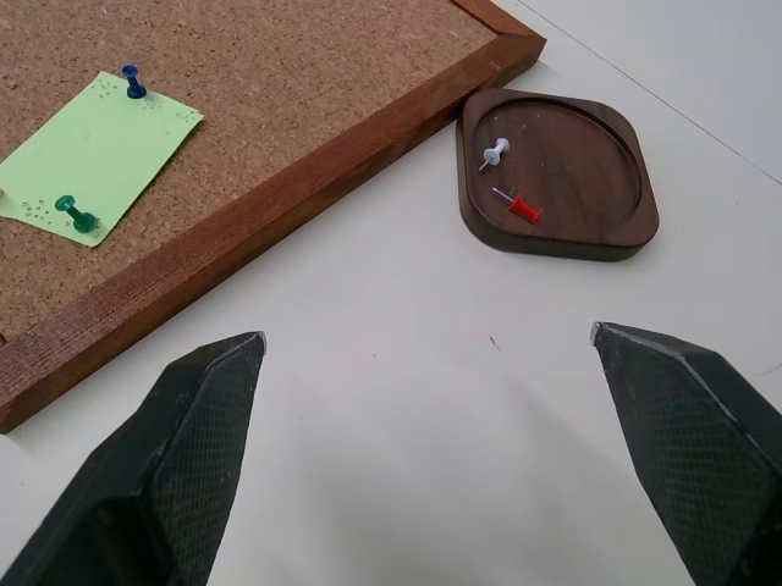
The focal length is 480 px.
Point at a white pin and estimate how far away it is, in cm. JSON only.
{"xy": [495, 151], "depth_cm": 21.4}
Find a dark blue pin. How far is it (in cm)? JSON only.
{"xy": [132, 83], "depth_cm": 20.0}
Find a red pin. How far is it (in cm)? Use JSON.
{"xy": [519, 208], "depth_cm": 20.2}
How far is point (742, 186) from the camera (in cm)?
25.2
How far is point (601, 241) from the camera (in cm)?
20.5
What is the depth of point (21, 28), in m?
0.214
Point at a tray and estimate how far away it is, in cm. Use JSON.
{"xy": [617, 220], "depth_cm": 21.3}
